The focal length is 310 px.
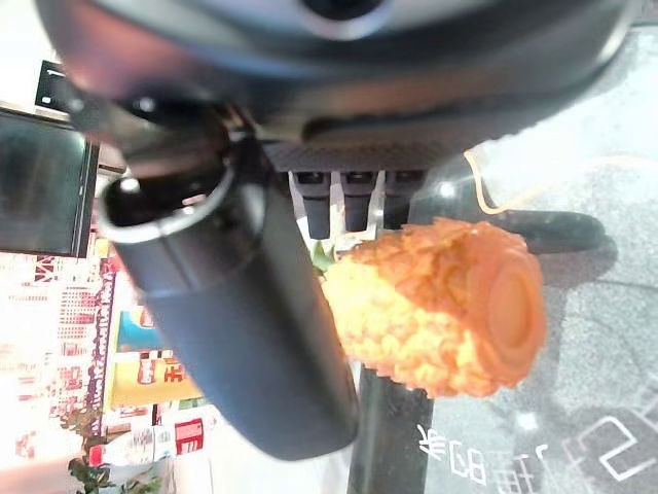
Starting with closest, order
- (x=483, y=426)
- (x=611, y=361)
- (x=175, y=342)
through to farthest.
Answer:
(x=175, y=342), (x=611, y=361), (x=483, y=426)

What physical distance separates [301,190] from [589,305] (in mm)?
169

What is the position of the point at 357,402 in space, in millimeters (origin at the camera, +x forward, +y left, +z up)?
(99, -10, -47)

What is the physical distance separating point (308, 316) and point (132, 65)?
52mm

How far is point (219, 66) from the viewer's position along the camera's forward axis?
4.4cm

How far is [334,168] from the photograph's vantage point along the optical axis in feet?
0.290

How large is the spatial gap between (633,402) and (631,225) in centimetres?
8.9

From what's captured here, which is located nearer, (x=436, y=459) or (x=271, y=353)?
(x=271, y=353)

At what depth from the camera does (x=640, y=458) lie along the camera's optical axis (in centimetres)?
14.4

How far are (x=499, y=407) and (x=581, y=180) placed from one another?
0.492 feet

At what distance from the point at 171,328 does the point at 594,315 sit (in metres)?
0.207

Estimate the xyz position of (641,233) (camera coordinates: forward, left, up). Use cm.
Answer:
(15.4, -16.0, 1.2)

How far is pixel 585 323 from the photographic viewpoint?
0.556ft

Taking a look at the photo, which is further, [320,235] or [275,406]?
[320,235]

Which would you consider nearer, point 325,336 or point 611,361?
point 325,336

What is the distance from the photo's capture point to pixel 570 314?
0.579 ft

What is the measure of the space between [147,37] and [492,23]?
0.045 m

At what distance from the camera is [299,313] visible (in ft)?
0.212

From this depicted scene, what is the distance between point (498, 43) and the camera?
0.138ft

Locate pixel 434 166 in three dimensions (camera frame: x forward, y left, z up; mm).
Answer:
(86, -30, 25)

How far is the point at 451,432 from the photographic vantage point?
0.769 ft

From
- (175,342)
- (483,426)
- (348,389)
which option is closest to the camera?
(175,342)

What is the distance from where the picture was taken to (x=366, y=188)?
0.139 m
